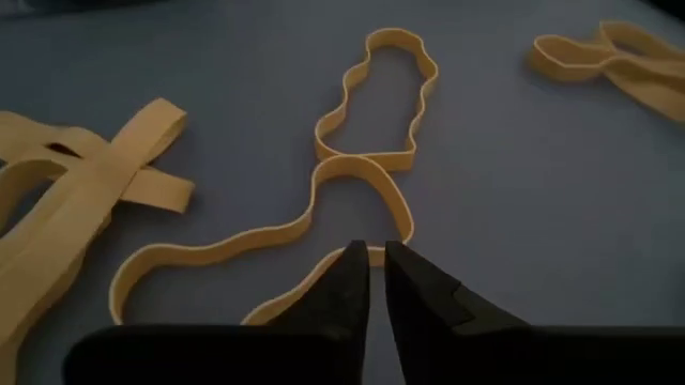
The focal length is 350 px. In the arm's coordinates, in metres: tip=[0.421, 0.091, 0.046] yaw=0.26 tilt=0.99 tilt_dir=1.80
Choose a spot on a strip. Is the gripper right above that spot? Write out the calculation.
Strip: pixel (569, 60)
Where the gripper would land: (364, 310)
Gap right in the image ≈ 0.181 m
Gap up in the image ≈ 0.215 m
Image right, in the arm's axes = (cos(yaw), sin(yaw)) = (cos(0.26), sin(0.26)) = (0.966, 0.257)
Image up, in the arm's axes = (-sin(yaw), cos(yaw)) = (-0.257, 0.966)
Move = gap right × image right + gap up × image up = 0.181 × (0.966, 0.257) + 0.215 × (-0.257, 0.966) = (0.120, 0.254) m
Goal = tip + move = (0.421, 0.091) + (0.120, 0.254) = (0.541, 0.345) m
Length of the move = √(0.120² + 0.254²) = 0.281 m
Lined up (within 0.02 m)? 0.281 ≥ 0.02, so no
